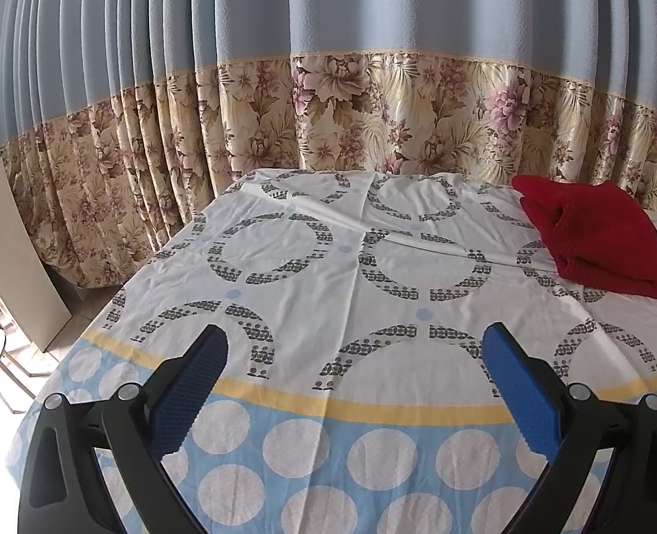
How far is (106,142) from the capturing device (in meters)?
0.88

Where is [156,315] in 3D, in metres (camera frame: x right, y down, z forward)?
(-0.192, 0.057, 0.308)

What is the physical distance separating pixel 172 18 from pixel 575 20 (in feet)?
3.22

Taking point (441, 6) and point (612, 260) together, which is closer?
point (612, 260)

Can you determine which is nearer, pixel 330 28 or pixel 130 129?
pixel 330 28

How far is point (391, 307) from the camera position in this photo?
30.4 cm

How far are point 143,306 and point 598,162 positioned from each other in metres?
0.94

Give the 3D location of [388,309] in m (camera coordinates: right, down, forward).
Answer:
(0.059, 0.043, 0.301)

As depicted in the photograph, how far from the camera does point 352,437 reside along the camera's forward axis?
0.20m

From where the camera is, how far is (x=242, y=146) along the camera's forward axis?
720 millimetres

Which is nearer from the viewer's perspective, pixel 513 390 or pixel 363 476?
pixel 513 390

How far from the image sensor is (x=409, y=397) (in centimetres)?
22.4

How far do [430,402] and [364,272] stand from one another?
6.75 inches

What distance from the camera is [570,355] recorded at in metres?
0.22

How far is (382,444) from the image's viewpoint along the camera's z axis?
19.4cm

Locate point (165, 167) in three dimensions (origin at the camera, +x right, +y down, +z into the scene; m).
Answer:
(-0.520, -0.299, 0.848)

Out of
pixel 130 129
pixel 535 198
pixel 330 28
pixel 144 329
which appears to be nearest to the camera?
pixel 144 329

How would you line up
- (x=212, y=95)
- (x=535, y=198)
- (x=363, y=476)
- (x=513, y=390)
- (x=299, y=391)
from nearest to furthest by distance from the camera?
(x=513, y=390)
(x=363, y=476)
(x=299, y=391)
(x=535, y=198)
(x=212, y=95)

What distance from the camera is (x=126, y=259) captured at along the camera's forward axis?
124.4 cm

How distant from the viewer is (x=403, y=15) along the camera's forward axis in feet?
1.48

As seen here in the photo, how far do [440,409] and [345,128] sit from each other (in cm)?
69.0

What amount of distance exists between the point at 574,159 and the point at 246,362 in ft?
2.46

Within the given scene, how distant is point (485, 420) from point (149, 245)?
1.30 meters
